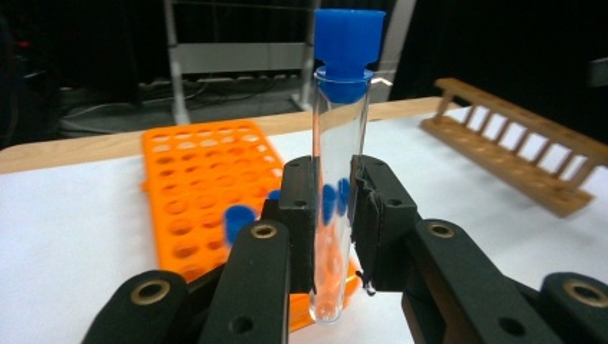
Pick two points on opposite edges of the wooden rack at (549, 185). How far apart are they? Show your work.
True span ≈ 21.6 cm
Opposite edges: (436, 113), (585, 181)
Span in the image = √((585 − 436)² + (181 − 113)²) = 164 px
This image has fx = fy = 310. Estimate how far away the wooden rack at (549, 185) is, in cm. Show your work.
Depth = focal length × true span ÷ span in the image = 310 × 21.6 ÷ 164 = 40.8 cm
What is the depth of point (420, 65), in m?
1.433
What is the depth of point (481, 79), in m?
1.191
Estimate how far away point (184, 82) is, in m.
2.068
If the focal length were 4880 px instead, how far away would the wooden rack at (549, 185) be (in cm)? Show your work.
Depth = focal length × true span ÷ span in the image = 4880 × 21.6 ÷ 164 = 642.7 cm
